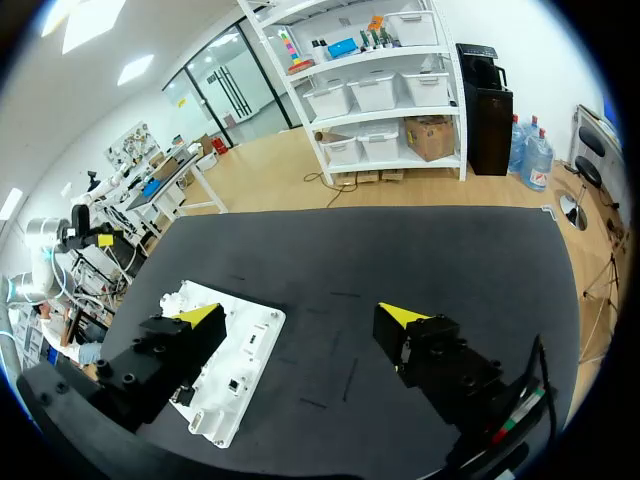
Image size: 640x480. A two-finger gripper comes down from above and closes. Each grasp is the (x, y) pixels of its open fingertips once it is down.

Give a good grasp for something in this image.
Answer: [[239, 402], [242, 373]]

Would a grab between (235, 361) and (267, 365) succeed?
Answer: No

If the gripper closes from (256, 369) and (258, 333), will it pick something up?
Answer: No

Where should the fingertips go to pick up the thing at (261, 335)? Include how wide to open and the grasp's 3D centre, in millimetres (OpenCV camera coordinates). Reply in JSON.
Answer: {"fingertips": [[252, 319], [267, 370]], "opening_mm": 90, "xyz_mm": [-72, 159, 272]}

